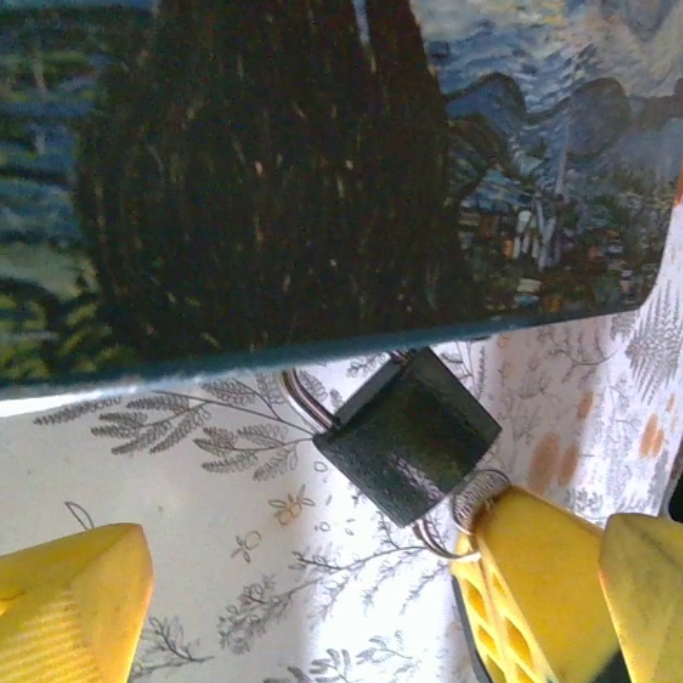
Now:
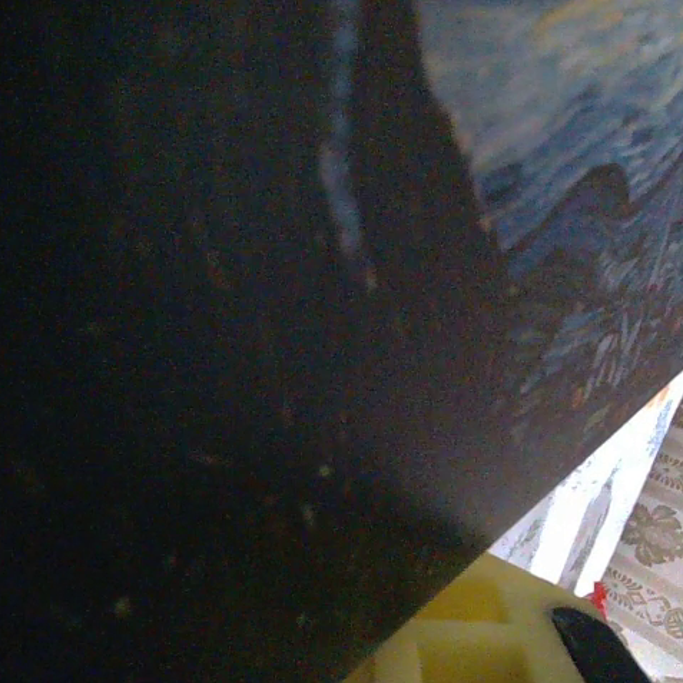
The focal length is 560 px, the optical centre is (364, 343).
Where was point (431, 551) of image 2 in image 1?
on the gripper
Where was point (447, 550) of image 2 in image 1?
on the gripper
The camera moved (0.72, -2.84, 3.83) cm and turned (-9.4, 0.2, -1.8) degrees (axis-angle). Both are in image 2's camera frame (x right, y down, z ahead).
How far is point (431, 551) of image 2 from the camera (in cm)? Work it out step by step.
Match in image 1: it moves with the camera, so can't triangulate
Depth: about 6.4 cm
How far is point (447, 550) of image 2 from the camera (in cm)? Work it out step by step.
Match in image 1: it moves with the camera, so can't triangulate
Depth: about 6.6 cm
